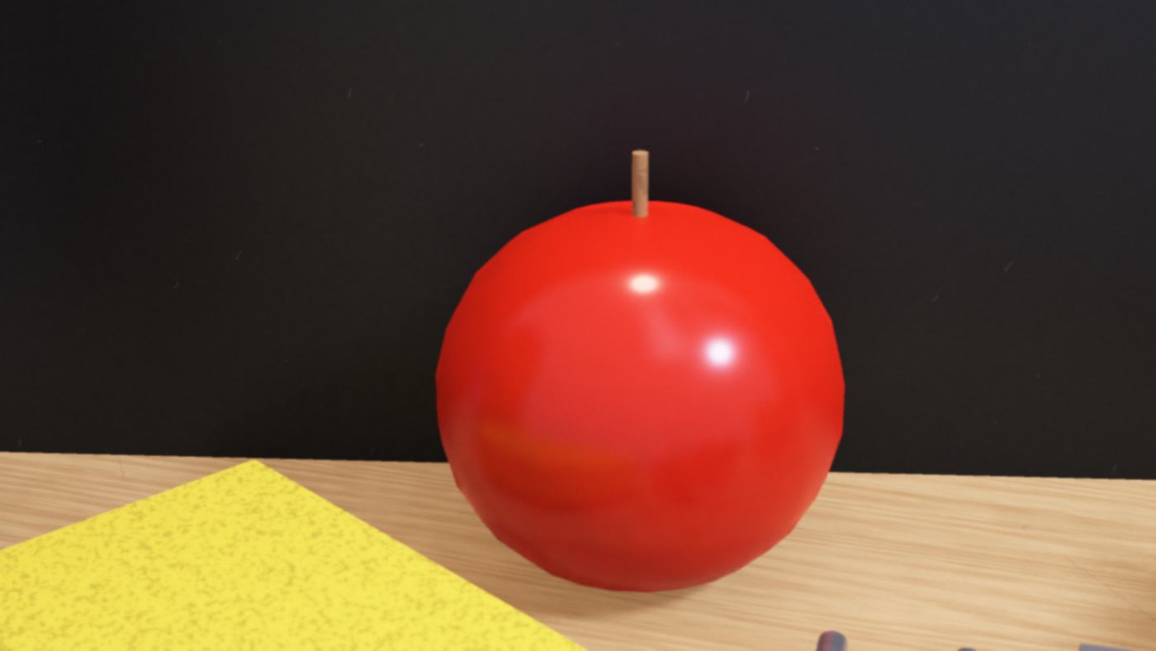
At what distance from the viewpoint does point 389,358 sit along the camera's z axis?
0.987 feet

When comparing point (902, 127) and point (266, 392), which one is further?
point (266, 392)

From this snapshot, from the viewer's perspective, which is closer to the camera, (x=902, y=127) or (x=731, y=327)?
(x=731, y=327)

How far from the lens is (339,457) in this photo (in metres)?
0.31

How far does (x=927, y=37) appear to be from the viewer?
27.1 cm

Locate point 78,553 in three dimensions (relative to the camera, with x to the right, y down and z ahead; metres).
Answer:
(-0.070, 0.032, 0.221)

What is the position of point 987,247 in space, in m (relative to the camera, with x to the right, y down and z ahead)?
(0.074, -0.014, 0.284)

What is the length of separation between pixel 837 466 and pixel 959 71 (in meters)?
0.08

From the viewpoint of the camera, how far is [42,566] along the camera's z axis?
0.715 ft

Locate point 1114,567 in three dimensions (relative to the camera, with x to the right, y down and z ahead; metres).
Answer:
(0.091, 0.041, 0.268)

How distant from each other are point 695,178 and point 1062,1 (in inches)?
2.74

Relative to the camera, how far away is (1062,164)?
0.28 metres

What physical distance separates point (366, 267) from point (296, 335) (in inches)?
0.79

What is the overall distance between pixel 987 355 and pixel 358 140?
0.12 meters

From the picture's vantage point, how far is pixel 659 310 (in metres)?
0.23

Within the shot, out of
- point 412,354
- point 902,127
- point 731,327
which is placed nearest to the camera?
point 731,327

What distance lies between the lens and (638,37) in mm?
275

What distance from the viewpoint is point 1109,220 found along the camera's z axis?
0.921 feet

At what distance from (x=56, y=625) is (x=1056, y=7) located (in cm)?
18.7

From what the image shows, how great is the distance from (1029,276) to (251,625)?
15.7 centimetres

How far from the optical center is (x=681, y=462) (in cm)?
22.9

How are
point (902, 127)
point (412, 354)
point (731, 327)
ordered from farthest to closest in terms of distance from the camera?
point (412, 354) > point (902, 127) > point (731, 327)
